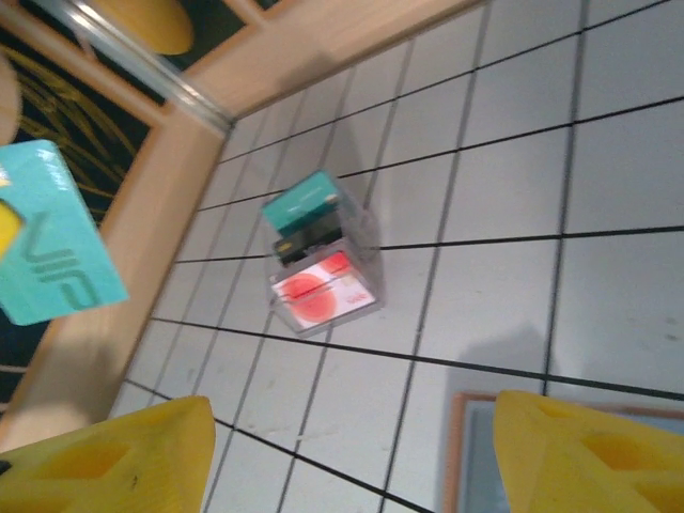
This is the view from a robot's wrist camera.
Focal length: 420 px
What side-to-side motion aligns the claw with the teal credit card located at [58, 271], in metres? That's 0.134 m to the left.
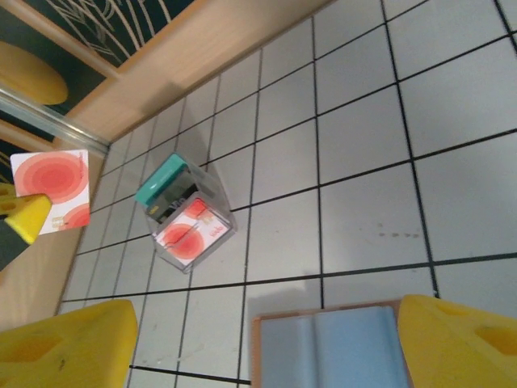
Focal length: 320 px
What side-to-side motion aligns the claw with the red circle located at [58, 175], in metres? That's 0.171 m to the left.
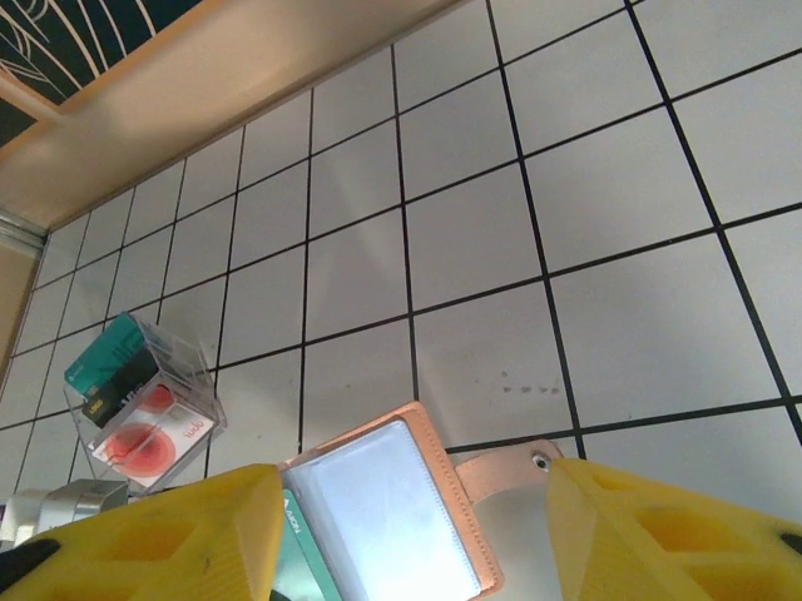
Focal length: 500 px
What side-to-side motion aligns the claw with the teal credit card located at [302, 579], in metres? That's 0.049 m to the left.
